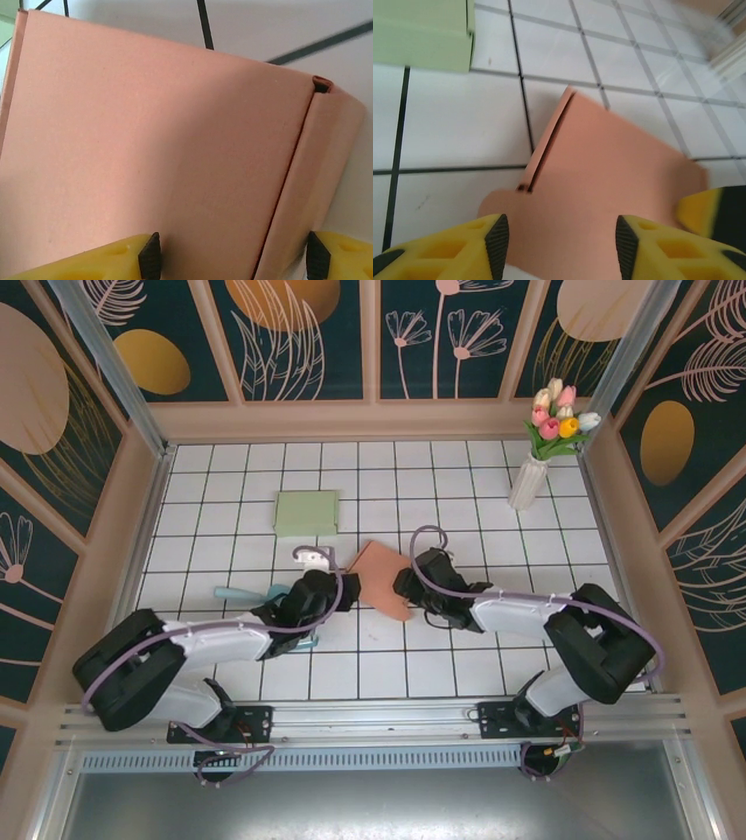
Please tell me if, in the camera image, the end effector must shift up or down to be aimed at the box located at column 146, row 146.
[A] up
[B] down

[A]

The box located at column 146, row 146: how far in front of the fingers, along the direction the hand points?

2.1 centimeters

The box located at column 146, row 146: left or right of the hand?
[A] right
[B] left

[B]

